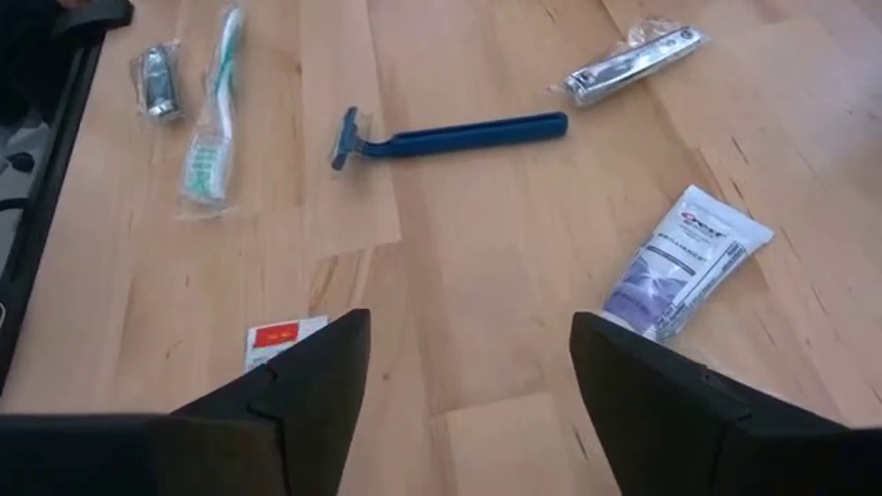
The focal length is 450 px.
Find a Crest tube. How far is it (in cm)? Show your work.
Position in the image: (682, 255)
Opposite edges: (647, 241), (711, 290)
Size in pixels = √((711 - 647)² + (290 - 241)²) = 81 px
Physical size ≈ 2.9 cm
Depth = focal length · physical size / size in pixels = 450 · 2.9 / 81 = 16.1 cm
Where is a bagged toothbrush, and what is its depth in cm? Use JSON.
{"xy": [214, 130], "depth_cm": 25.3}
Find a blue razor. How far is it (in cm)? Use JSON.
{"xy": [448, 135], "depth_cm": 22.1}
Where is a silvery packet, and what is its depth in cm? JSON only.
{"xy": [634, 62], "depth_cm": 22.0}
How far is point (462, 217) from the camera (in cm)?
20.7
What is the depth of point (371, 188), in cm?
22.4
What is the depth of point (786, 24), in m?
0.230
